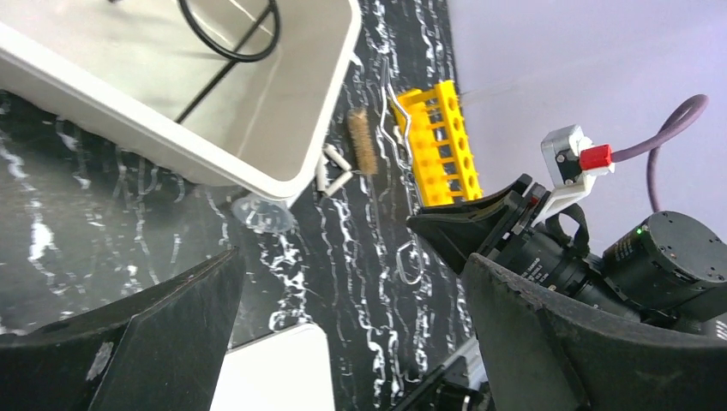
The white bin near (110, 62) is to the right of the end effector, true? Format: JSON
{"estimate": false}
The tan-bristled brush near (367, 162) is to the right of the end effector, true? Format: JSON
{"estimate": true}
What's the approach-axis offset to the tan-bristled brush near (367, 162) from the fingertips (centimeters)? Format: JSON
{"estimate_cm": 30.8}
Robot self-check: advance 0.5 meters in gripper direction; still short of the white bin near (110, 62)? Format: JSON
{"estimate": false}
